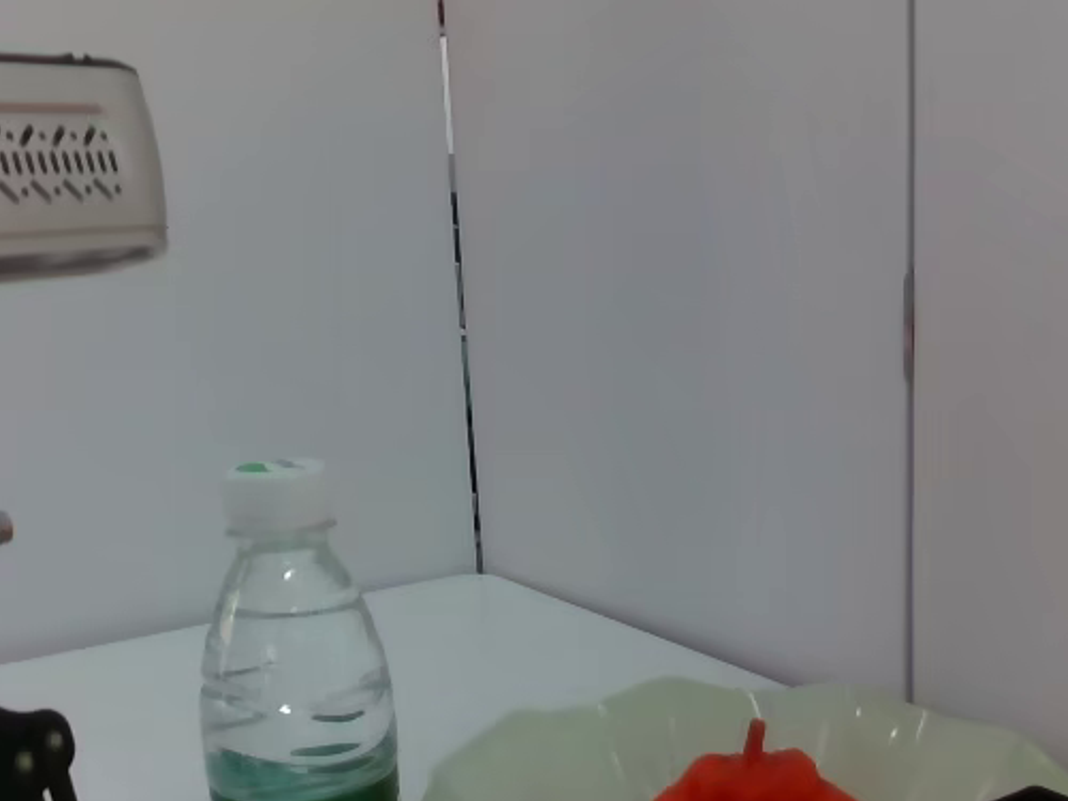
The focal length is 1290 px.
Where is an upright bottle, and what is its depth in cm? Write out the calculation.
Position in the image: (304, 748)
Edges: (204, 750), (396, 737)
Span in the image = √((396 - 204)² + (750 - 737)²) = 192 px
Physical span ≈ 5.8 cm
Depth = focal length × physical span / span in the image = 1290 × 5.8 / 192 = 39.0 cm
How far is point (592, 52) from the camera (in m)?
0.770
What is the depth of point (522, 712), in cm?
50.9
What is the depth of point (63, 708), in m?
0.729
